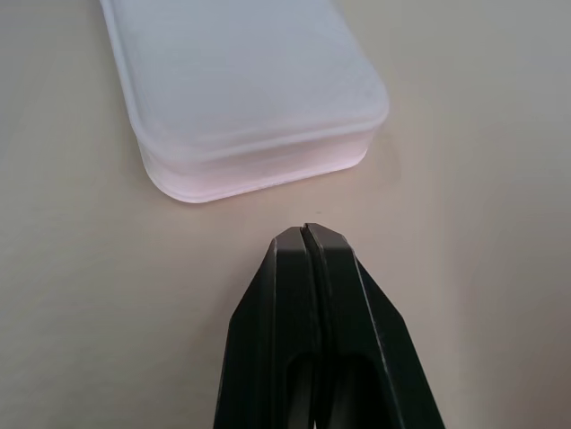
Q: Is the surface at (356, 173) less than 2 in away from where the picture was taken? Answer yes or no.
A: No
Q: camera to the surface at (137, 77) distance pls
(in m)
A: Roughly 0.097 m.
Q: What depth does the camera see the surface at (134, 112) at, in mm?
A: Somewhere near 93 mm.
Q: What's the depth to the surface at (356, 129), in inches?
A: Its depth is about 4.1 in.
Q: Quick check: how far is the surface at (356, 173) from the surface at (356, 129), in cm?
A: ~2.4 cm
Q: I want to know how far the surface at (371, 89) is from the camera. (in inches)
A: 4.3 in, roughly.
